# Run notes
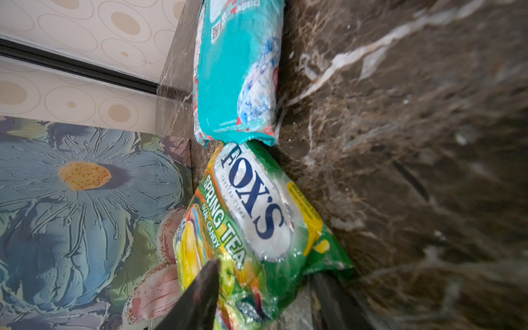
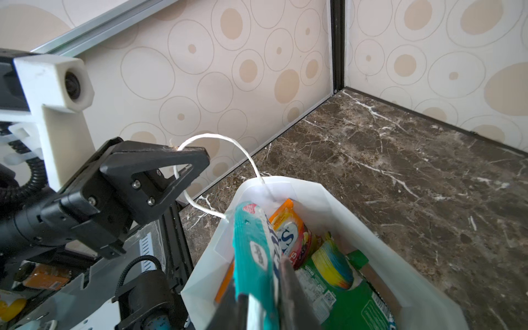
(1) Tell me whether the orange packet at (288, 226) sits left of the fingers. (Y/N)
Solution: N
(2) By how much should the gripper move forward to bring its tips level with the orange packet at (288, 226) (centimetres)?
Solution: That'd be 10.9 centimeters.
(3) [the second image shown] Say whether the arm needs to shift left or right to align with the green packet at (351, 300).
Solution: Should be right.
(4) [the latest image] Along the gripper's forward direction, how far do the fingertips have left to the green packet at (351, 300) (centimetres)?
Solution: That'd be 5.6 centimeters.
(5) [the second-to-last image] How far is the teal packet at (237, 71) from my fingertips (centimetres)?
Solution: The fingertips are 10.3 centimeters from the teal packet at (237, 71).
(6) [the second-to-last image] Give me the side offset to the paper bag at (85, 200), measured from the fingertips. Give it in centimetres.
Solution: For the paper bag at (85, 200): 16.1 centimeters to the left.
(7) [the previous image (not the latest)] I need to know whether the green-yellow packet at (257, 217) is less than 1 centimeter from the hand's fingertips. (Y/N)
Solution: N
